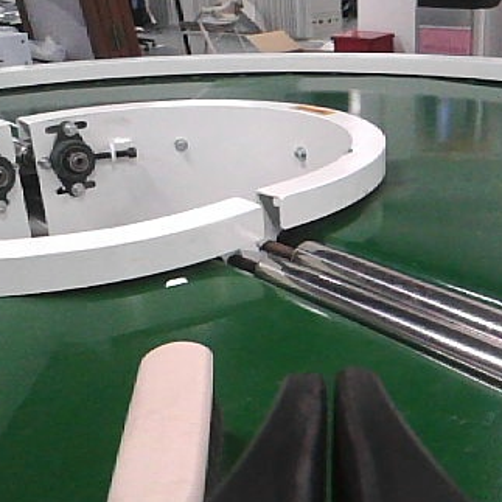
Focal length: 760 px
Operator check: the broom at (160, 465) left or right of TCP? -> left
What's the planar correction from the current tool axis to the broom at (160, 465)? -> left: 0.064 m / down: 0.124 m
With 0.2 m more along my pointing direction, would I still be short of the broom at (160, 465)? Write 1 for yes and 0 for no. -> 0
